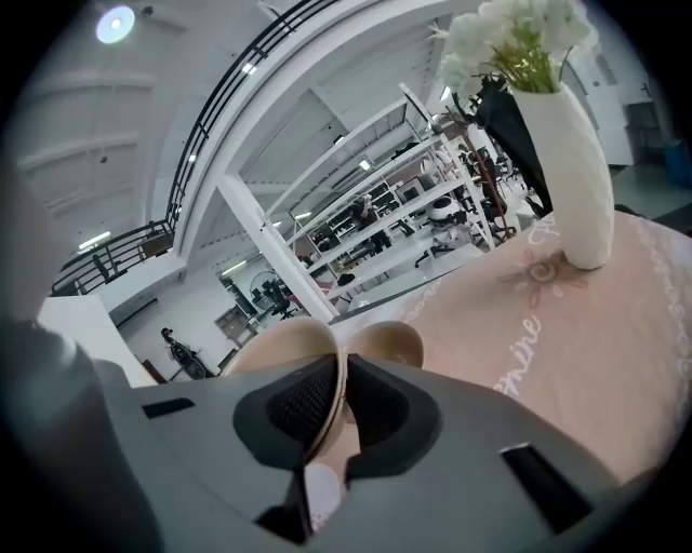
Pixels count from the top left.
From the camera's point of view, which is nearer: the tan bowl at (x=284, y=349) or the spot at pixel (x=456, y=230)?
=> The tan bowl at (x=284, y=349) is closest.
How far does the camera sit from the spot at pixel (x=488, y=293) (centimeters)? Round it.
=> Around 17 centimeters.
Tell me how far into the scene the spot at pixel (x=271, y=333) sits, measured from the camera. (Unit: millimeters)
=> I'd estimate 130 millimeters.
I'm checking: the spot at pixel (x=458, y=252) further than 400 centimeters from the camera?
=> No
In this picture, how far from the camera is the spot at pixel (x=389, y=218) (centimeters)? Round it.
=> 153 centimeters.
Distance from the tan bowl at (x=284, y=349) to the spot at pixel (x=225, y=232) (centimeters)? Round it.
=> 470 centimeters or so.
